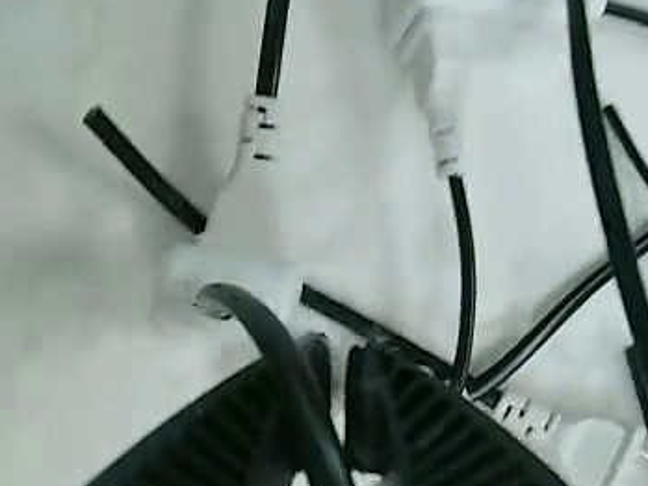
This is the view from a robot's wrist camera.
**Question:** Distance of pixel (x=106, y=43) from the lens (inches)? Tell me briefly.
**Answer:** Somewhere near 8.7 in.

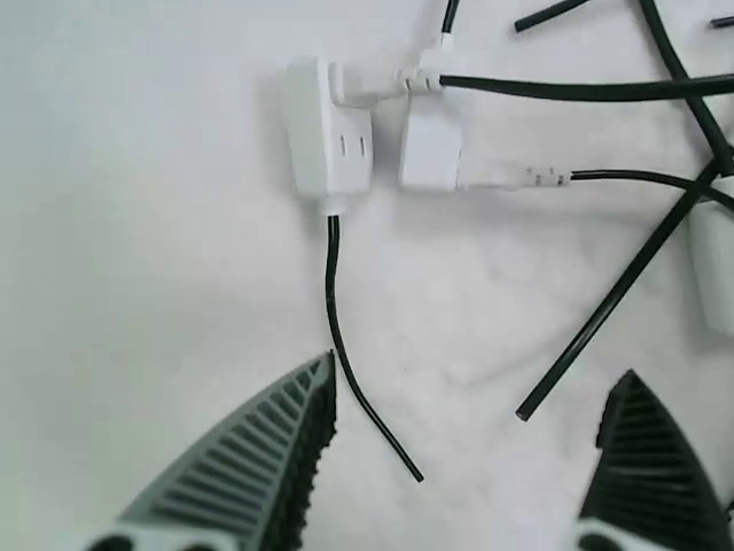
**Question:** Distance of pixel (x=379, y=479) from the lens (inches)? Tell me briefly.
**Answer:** Somewhere near 9.3 in.

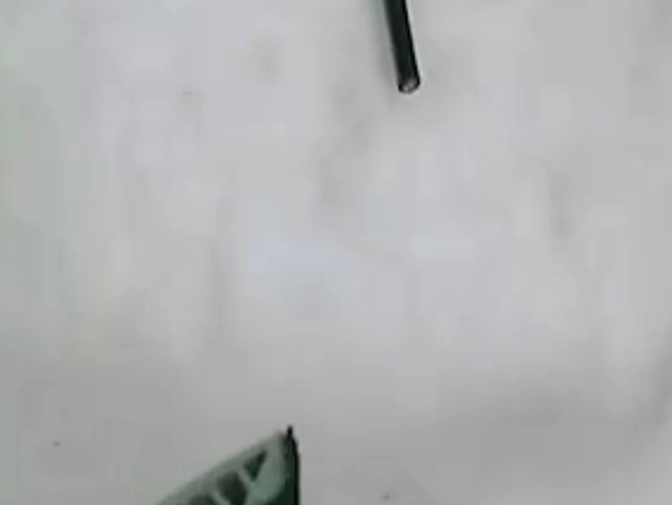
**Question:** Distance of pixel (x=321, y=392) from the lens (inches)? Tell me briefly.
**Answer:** Somewhere near 6.5 in.

